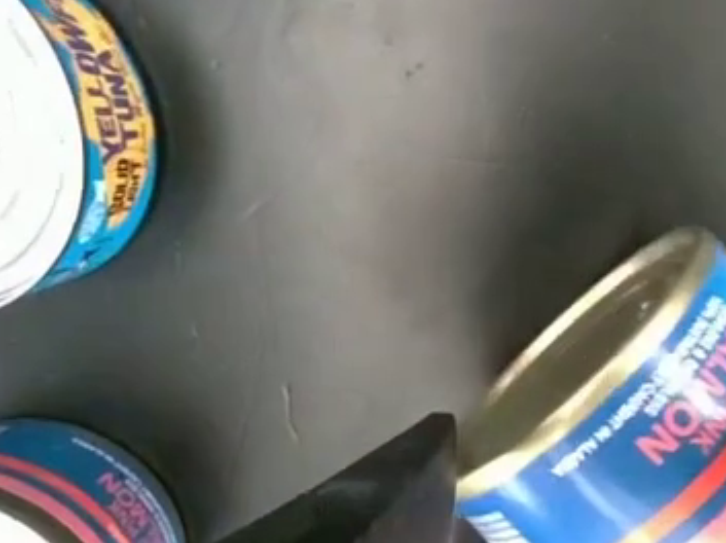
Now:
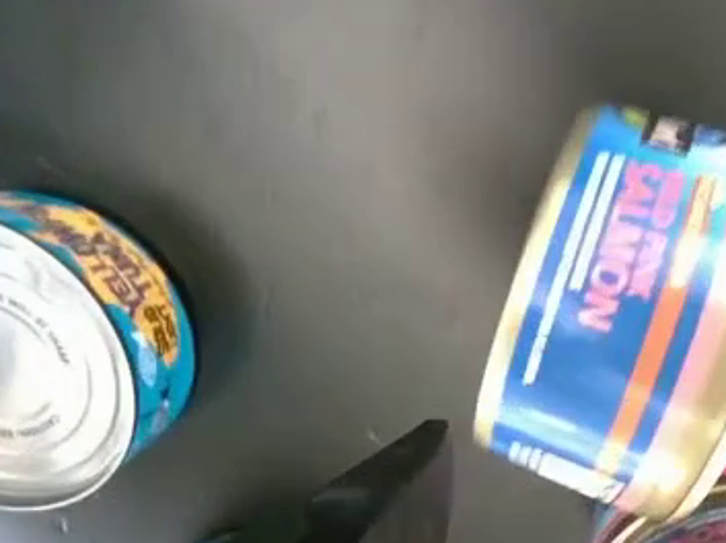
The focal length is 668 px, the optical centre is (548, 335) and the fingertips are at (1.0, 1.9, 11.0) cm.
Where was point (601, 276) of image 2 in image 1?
[675, 414]
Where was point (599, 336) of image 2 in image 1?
[647, 465]
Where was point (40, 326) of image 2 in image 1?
out of view
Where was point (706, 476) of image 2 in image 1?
out of view
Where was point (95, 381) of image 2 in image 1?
[18, 206]
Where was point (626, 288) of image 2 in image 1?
[692, 435]
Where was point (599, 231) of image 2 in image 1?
[691, 372]
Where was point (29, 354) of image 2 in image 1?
out of view
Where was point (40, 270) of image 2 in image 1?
[23, 59]
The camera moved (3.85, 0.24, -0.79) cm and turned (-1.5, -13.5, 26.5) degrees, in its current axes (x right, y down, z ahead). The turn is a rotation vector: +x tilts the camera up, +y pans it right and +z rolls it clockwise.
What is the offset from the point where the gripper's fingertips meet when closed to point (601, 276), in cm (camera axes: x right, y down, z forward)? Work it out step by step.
Match in image 1: (675, 414)
Lens distortion: small
Corrected for the turn = (675, 414) rotated by (1.5, 13.5, -26.5) degrees = (863, 295)
Shift in x = 863 - 601 = 262 px
Pixels from centre = 863 - 548 = 315 px
Depth = (focal length · move right - pixels from centre · move ahead) / shift = (668 · 3.85 - 315 · (-0.79)) / 262 = (2571.8 - (-248.85)) / 262 = 2820.65 / 262 = 10.8 cm
Right of the camera = (x - centre x) · depth / focal length = (601 - 548) · 10.8 / 668 = 0.9 cm
Down from the camera = (y - centre y) · depth / focal length = (276 - 335) · 10.8 / 668 = -1.0 cm
From the fingertips = (right, down, depth) - fingertips = (0.9, -1.0, 10.8) - (1.0, 1.9, 11.0) = (-0.1, -2.9, -0.2) cm
Is that point where the fingertips would close? no
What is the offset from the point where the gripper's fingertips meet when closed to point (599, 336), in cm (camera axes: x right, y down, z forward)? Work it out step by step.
Match in image 1: (647, 465)
Lens distortion: small
Corrected for the turn = (647, 465) rotated by (1.5, 13.5, -26.5) degrees = (859, 357)
Shift in x = 859 - 599 = 260 px
Pixels from centre = 859 - 548 = 311 px
Depth = (focal length · move right - pixels from centre · move ahead) / shift = (668 · 3.85 - 311 · (-0.79)) / 260 = (2571.8 - (-245.69)) / 260 = 2817.49 / 260 = 10.8 cm
Right of the camera = (x - centre x) · depth / focal length = (599 - 548) · 10.8 / 668 = 0.8 cm
Down from the camera = (y - centre y) · depth / focal length = (336 - 335) · 10.8 / 668 = 0.0 cm
From the fingertips = (right, down, depth) - fingertips = (0.8, 0.0, 10.8) - (1.0, 1.9, 11.0) = (-0.2, -1.9, -0.2) cm
Is that point where the fingertips would close? no
